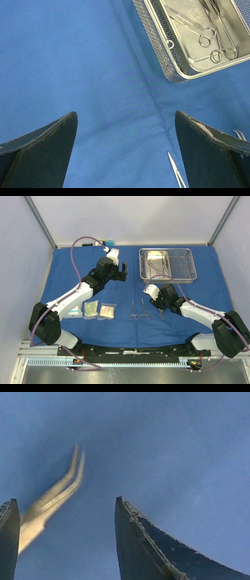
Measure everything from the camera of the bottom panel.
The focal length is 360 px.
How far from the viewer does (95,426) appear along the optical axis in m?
0.164

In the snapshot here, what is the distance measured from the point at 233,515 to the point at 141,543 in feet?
0.408

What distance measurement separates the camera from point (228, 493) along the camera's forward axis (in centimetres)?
20.5

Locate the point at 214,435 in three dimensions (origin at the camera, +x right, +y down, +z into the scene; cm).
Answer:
(4.4, -2.6, 19.1)

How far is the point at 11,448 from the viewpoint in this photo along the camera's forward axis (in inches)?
5.96

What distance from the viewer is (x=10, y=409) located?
0.480 feet

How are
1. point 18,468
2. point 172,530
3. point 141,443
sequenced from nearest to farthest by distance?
point 18,468 → point 141,443 → point 172,530

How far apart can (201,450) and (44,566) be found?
97 millimetres

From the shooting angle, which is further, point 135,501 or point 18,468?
point 135,501

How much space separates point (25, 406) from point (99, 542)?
3.00 inches

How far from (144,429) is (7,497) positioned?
0.071 meters

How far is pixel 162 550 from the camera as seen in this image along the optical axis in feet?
0.312

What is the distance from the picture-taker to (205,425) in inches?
7.35

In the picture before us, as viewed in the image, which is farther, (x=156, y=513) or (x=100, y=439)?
(x=156, y=513)

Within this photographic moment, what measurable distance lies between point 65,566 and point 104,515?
0.105 feet

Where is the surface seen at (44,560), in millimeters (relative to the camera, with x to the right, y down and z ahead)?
(-40, 36, 173)

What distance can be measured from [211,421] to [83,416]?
6.7 cm

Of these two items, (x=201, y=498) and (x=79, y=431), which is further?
(x=201, y=498)

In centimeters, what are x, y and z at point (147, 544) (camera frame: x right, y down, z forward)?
(0.6, 1.5, 9.8)

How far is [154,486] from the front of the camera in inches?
7.30

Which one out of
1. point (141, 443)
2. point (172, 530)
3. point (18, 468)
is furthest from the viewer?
point (172, 530)

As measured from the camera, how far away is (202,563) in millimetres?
89

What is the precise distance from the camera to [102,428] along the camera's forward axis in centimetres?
16.5
